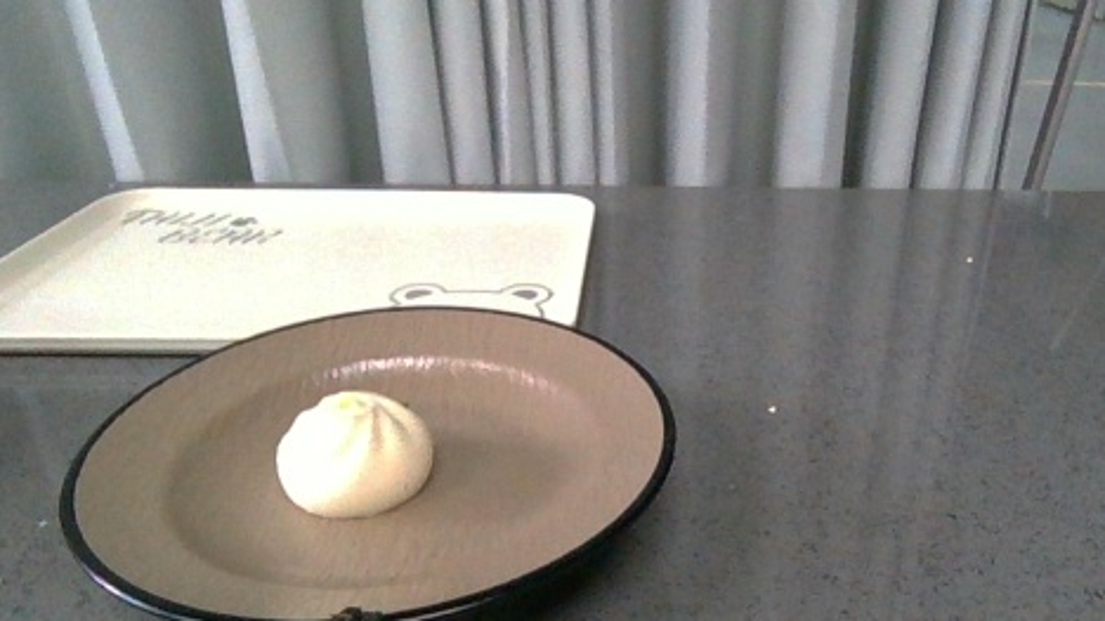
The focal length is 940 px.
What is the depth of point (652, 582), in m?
0.36
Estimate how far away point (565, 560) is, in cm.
30.1
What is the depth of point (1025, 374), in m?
0.52
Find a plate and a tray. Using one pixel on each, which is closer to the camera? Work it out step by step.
Plate: pixel (553, 428), depth ≈ 41.0 cm
Tray: pixel (154, 267), depth ≈ 63.1 cm
Compare the depths: 41.0 < 63.1
Closer to the camera: plate
